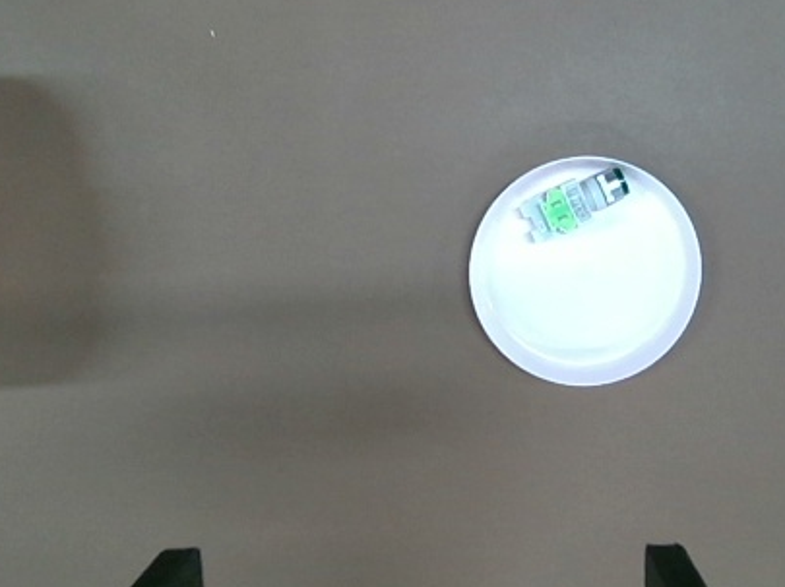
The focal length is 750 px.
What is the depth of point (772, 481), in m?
0.635
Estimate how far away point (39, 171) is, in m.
0.617
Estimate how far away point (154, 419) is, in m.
0.643
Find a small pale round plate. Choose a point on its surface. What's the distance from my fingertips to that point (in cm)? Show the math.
Where the fingertips would meet: pixel (424, 560), depth ≈ 16.4 cm
Small pale round plate: pixel (588, 305), depth ≈ 61.7 cm
Forward = object depth - fingertip depth = 61.7 - 16.4 = 45.3 cm
Right of the fingertips ≈ 10.5 cm
Down from the fingertips ≈ -4.6 cm
Straight-line distance = √(forward² + right² + down²) = √(45.3² + 10.5² + (-4.6)²) = 46.7 cm
